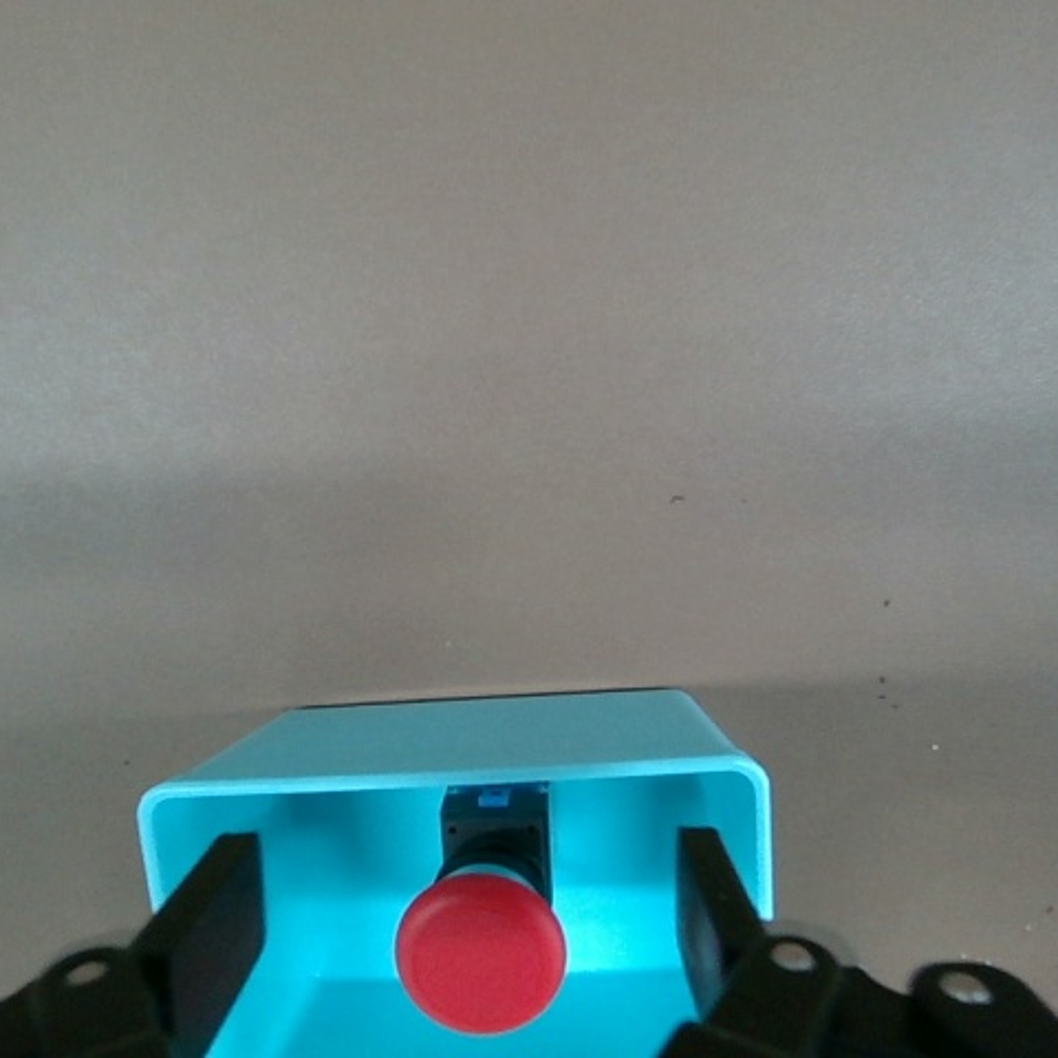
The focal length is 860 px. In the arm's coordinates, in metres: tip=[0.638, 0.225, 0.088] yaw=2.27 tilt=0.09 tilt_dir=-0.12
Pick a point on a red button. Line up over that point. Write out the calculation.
Red button: pixel (481, 955)
Spot straight below the gripper: (494, 770)
Error right in the image ≈ -0.001 m
Error up in the image ≈ -0.033 m
Image right, in the arm's axes = (cos(yaw), sin(yaw)) = (cos(2.27), sin(2.27)) = (-0.644, 0.765)
Image up, in the arm's axes = (-sin(yaw), cos(yaw)) = (-0.765, -0.644)
Move = error right × image right + error up × image up = -0.001 × (-0.644, 0.765) + (-0.033) × (-0.765, -0.644) = (0.026, 0.020) m
Target = tip + move = (0.638, 0.225) + (0.026, 0.020) = (0.664, 0.245) m
Length of the move = √(0.026² + 0.020²) = 0.033 m
Already lined up (within 0.02 m)? 0.033 ≥ 0.02, so no
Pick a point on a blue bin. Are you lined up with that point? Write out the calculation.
Blue bin: pixel (455, 743)
Spot straight below the gripper: (494, 770)
Error right in the image ≈ -0.011 m
Error up in the image ≈ 0.003 m
Image right, in the arm's axes = (cos(yaw), sin(yaw)) = (cos(2.27), sin(2.27)) = (-0.644, 0.765)
Image up, in the arm's axes = (-sin(yaw), cos(yaw)) = (-0.765, -0.644)
Move = error right × image right + error up × image up = -0.011 × (-0.644, 0.765) + 0.003 × (-0.765, -0.644) = (0.005, -0.010) m
Target = tip + move = (0.638, 0.225) + (0.005, -0.010) = (0.643, 0.215) m
Length of the move = √(0.005² + (-0.010)²) = 0.011 m
Lined up (within 0.02 m)? 0.011 < 0.02, so yes
